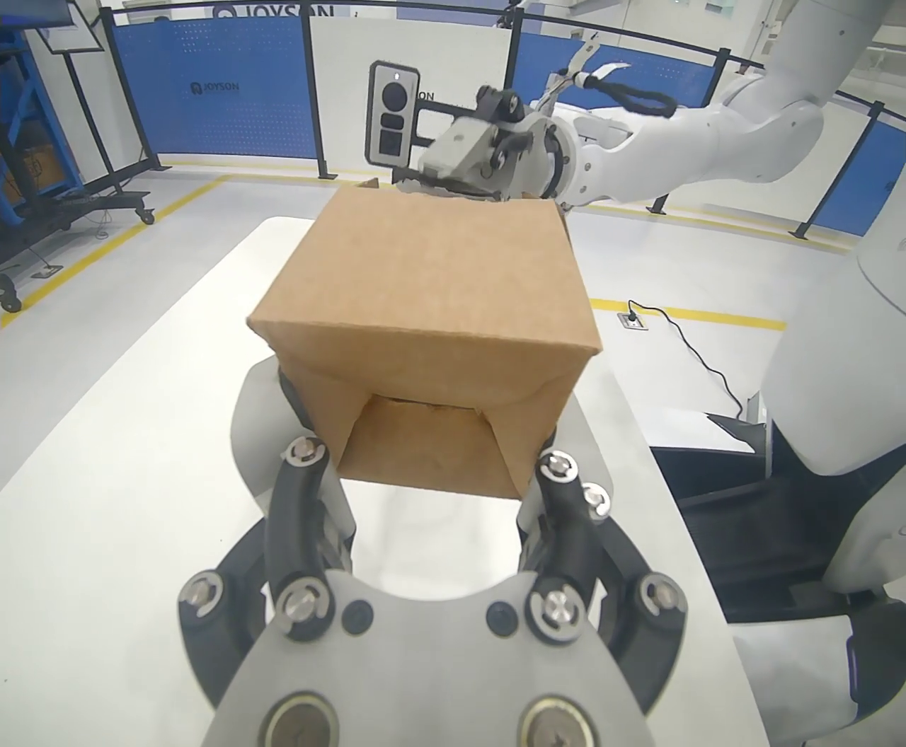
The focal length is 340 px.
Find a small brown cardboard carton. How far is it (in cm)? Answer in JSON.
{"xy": [432, 333], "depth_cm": 7.5}
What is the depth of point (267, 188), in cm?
262.5
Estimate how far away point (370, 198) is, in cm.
11.5
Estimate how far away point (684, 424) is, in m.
0.727
